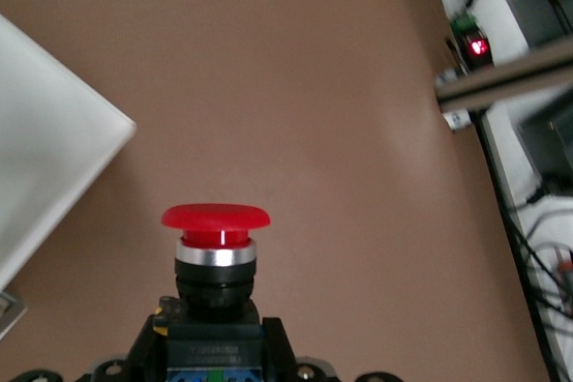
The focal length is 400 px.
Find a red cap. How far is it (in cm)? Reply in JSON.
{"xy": [215, 226], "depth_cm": 13.8}
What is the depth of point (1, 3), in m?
0.429
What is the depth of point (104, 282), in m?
0.460
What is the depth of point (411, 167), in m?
0.524
